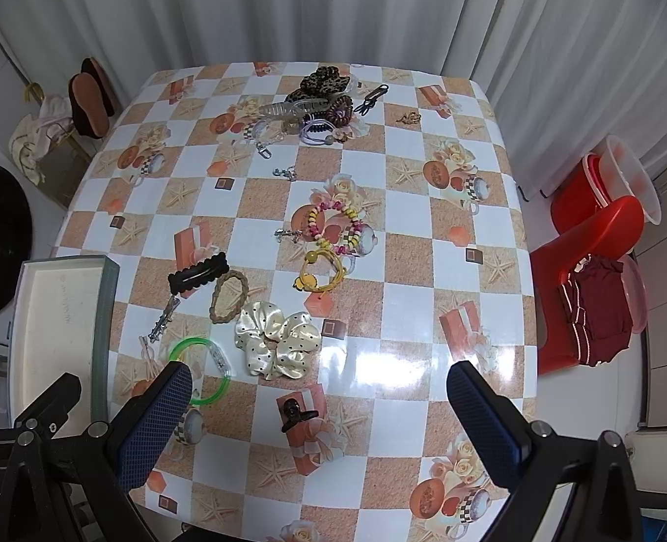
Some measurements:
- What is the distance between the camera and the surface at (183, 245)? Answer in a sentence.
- The surface at (183, 245) sits about 36.3 cm away.
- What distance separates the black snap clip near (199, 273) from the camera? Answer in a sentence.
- The depth is 34.7 cm.
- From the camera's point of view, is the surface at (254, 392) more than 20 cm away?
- yes
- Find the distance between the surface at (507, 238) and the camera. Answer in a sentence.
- The depth is 37.9 cm.
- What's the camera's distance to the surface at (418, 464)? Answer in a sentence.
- That's 28.2 cm.
